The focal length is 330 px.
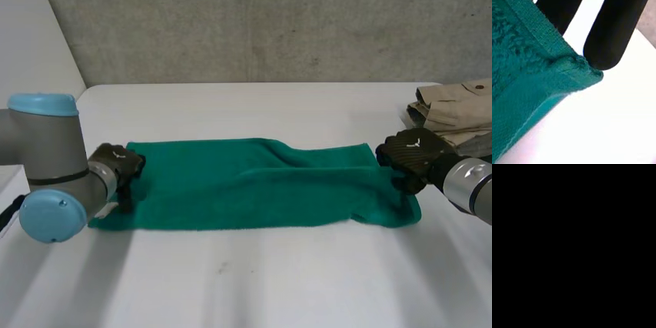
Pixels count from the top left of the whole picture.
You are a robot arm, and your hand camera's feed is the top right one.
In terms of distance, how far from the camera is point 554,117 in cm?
28.5

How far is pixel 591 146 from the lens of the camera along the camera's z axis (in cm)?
29.9

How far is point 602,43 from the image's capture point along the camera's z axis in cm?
12.4

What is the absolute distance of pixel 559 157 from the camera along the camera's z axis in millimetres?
262

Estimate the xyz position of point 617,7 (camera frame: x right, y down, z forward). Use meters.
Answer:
(0.015, -0.027, 0.123)

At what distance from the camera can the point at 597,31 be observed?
0.410ft

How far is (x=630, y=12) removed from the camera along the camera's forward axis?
12.3 cm

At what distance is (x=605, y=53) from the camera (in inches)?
4.90

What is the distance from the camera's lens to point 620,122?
361 mm

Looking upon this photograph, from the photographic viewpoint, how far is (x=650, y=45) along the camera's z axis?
2.040 ft

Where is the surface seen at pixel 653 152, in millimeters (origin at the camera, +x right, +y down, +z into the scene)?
(80, 72, 369)
